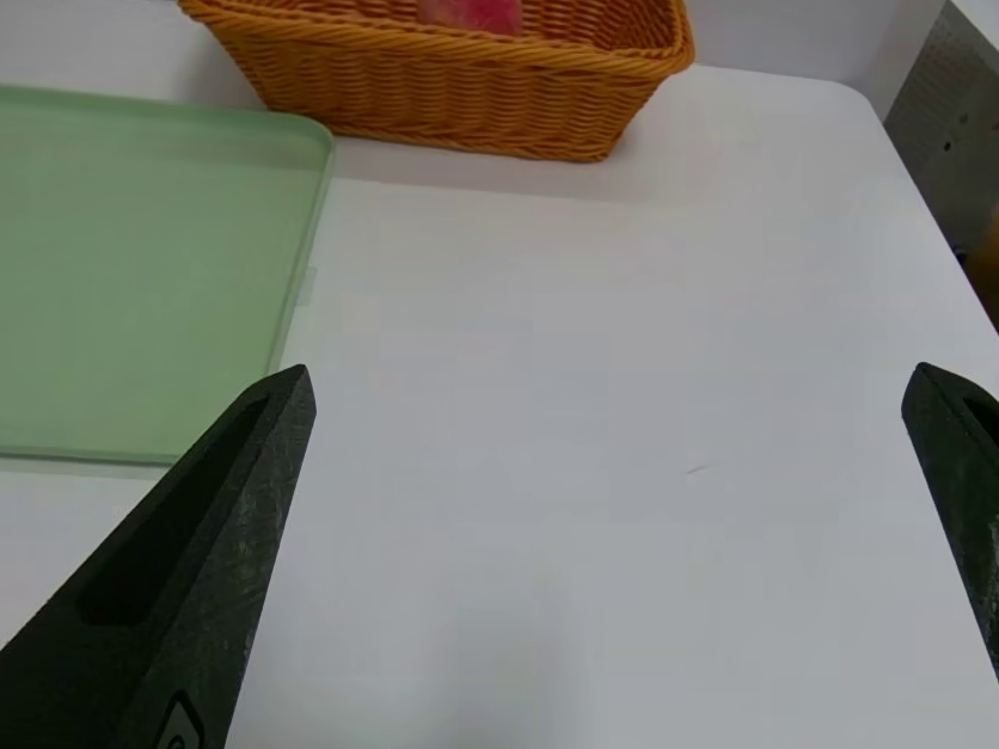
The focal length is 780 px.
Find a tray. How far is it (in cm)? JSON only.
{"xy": [6, 252], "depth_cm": 39.3}
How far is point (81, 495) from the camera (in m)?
0.32
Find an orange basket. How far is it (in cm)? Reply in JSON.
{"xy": [451, 84], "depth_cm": 45.4}
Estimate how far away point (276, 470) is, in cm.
10.4
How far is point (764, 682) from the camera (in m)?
0.30
